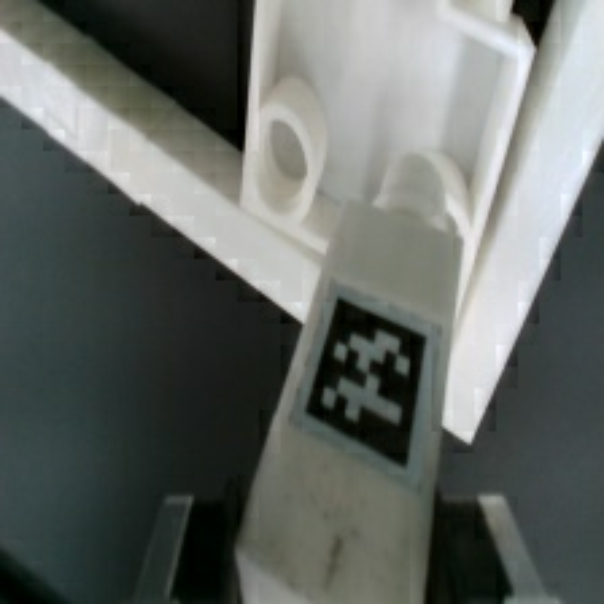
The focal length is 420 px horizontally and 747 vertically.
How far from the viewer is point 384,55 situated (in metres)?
0.189

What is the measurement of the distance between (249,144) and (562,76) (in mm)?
121

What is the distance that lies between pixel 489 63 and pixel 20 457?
1.257 ft

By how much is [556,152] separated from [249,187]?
12.4 cm

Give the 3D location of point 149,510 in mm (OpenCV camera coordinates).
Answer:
(-121, 93, 330)

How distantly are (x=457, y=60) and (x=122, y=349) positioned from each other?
227 mm

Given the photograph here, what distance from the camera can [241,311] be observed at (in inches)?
9.90

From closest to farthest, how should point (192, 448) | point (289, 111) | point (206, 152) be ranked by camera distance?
point (289, 111)
point (206, 152)
point (192, 448)

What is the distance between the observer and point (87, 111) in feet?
0.662

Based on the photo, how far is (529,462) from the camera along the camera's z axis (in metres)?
0.231

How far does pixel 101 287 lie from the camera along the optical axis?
274 mm

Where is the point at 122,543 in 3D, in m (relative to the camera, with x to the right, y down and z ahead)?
(-0.151, 0.114, 0.352)

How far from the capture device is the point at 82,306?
0.284 meters

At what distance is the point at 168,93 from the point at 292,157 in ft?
0.232

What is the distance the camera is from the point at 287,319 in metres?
0.245

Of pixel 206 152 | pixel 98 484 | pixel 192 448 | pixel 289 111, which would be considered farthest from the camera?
pixel 98 484

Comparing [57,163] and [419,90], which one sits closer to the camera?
[419,90]

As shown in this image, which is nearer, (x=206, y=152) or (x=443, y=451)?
(x=206, y=152)

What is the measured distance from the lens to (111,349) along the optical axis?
0.289 m

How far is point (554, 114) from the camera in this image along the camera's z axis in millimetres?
154

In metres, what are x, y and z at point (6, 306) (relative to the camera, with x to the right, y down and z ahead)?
(-0.213, 0.004, 0.304)

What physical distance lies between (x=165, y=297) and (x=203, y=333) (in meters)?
0.026

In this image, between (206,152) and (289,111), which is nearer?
(289,111)
